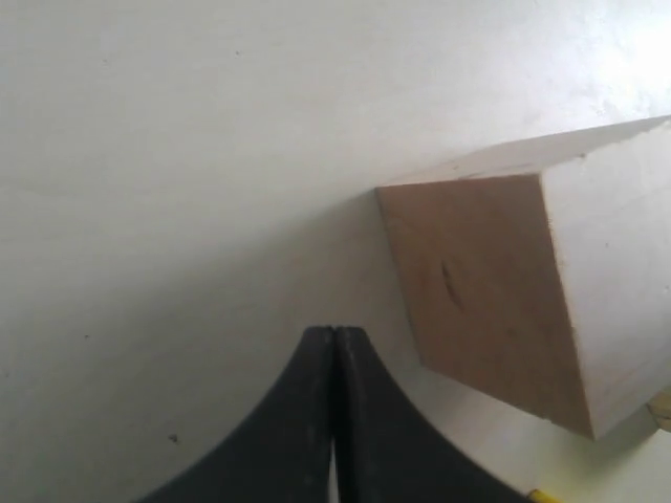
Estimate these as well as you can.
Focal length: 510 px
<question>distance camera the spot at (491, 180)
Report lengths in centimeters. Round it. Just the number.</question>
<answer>15</answer>
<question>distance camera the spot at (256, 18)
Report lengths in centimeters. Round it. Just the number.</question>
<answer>18</answer>
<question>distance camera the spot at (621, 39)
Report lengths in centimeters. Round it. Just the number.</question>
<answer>27</answer>
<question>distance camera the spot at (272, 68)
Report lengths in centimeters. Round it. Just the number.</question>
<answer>18</answer>
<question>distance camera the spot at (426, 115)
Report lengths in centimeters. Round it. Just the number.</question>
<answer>21</answer>
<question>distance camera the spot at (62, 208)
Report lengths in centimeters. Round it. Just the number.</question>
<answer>15</answer>
